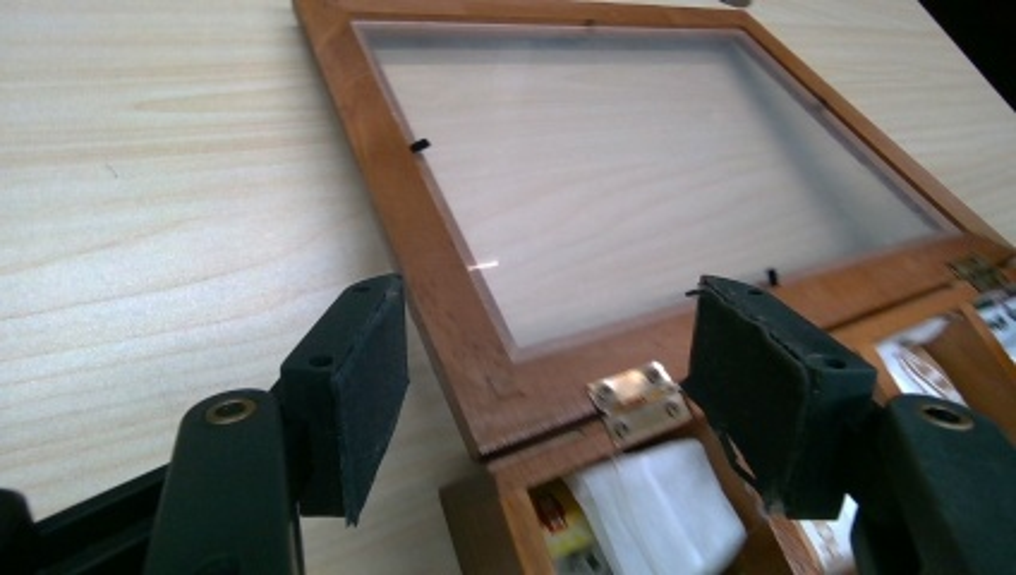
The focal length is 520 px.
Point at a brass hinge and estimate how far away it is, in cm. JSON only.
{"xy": [636, 401], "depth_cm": 12.9}
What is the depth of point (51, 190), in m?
0.153
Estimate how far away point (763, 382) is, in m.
0.069
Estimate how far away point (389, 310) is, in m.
0.090
